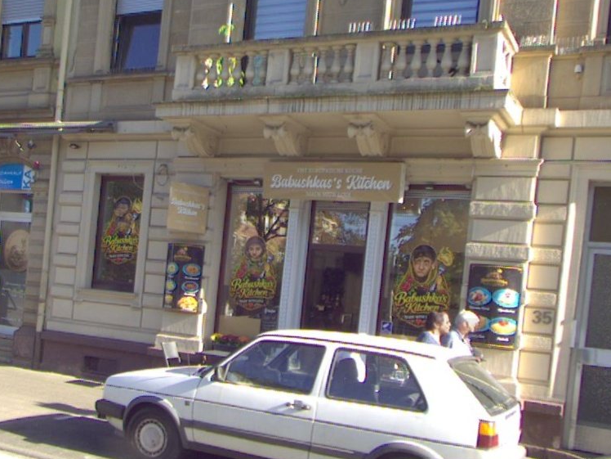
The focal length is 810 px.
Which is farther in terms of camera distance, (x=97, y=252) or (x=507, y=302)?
(x=97, y=252)

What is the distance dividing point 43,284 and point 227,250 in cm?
340

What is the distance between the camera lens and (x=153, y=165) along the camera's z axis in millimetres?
12793

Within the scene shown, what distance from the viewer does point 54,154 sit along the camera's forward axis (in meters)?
13.5

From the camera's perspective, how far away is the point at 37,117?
13.7 meters

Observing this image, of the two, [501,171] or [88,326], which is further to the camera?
[88,326]

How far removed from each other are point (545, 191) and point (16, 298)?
30.3 ft

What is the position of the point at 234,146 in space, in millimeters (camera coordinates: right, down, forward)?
(-1091, -1173, 12171)

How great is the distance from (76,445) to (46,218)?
6.36 m

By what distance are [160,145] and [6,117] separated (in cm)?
321

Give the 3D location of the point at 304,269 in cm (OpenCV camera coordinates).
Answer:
(-4, 57, 1188)

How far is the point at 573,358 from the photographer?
10307 mm

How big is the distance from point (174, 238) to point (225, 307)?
51.4 inches

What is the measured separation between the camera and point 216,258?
12261 mm

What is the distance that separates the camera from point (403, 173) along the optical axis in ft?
35.9

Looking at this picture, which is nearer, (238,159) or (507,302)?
(507,302)

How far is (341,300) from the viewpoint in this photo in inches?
651

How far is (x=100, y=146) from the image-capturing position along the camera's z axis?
43.5ft

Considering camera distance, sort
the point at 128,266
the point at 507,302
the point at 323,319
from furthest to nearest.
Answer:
1. the point at 323,319
2. the point at 128,266
3. the point at 507,302

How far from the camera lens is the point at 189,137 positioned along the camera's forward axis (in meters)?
11.5

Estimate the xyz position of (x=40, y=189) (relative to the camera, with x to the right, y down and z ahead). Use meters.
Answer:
(-4.60, -0.69, 13.61)

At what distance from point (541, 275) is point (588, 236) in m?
0.70

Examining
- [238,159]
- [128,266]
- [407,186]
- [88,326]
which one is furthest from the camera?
[128,266]
